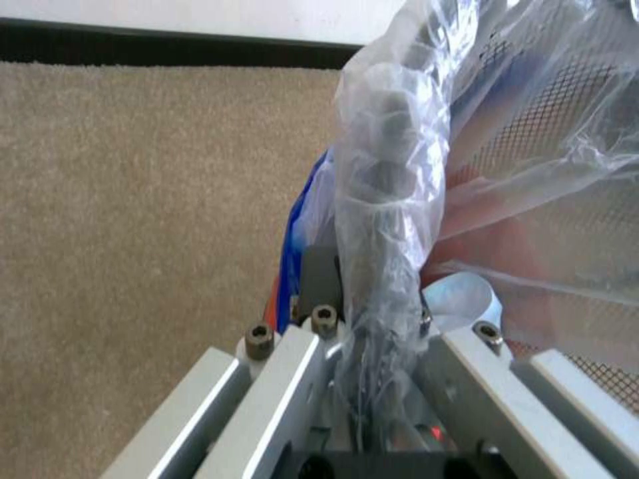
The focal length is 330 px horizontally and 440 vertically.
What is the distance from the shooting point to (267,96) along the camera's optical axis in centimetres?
63.4

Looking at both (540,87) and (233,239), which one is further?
(233,239)

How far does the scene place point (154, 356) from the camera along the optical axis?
1.347ft

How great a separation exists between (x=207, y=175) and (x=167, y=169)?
0.196 feet

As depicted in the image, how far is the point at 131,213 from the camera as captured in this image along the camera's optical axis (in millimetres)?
465

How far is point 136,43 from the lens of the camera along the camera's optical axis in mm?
528

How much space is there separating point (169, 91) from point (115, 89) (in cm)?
8.1

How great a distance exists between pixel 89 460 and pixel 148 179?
285 millimetres

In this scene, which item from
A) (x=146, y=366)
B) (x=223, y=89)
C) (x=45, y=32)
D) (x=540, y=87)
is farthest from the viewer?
(x=223, y=89)

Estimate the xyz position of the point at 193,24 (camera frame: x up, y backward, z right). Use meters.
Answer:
(0.267, -0.540, -0.211)

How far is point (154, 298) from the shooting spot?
43.4cm

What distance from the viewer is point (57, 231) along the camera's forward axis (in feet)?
1.384

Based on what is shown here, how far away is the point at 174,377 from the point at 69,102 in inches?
13.95

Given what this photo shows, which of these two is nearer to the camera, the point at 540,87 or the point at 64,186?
the point at 540,87

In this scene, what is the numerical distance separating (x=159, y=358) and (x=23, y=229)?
0.210m

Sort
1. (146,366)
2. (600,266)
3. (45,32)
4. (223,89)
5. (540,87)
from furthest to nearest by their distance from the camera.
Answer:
(223,89), (45,32), (146,366), (600,266), (540,87)

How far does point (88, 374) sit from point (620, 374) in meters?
0.491

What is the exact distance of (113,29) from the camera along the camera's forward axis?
500 mm

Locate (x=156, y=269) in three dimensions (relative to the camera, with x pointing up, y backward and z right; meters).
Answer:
(-0.032, -0.449, -0.226)

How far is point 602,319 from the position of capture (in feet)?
0.652

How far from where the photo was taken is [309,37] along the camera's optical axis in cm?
64.4

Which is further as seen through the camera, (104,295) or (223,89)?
(223,89)

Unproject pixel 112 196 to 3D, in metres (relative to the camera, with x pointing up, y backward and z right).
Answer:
(0.045, -0.464, -0.297)
